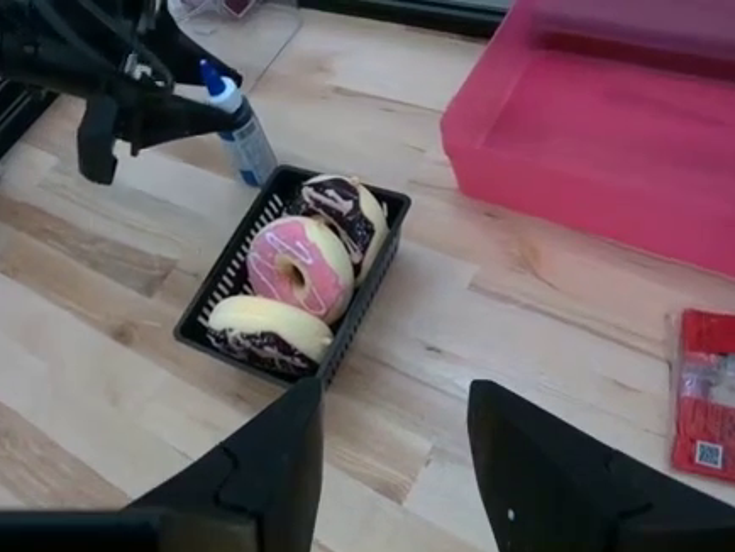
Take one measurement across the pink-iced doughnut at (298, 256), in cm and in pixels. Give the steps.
Real size ≈ 7.9 cm
Edges: (251, 244), (353, 284)
Size in the image = √((353 - 251)² + (284 - 244)²) = 110 px
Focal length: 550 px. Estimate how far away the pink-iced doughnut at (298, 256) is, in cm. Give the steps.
Depth = focal length · real size / size in the image = 550 · 7.9 / 110 = 39.5 cm
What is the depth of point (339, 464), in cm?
36.5
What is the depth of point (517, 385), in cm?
36.2
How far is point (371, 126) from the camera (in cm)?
49.6
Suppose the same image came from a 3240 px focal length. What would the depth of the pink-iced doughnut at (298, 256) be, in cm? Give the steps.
Depth = focal length · real size / size in the image = 3240 · 7.9 / 110 = 232.7 cm
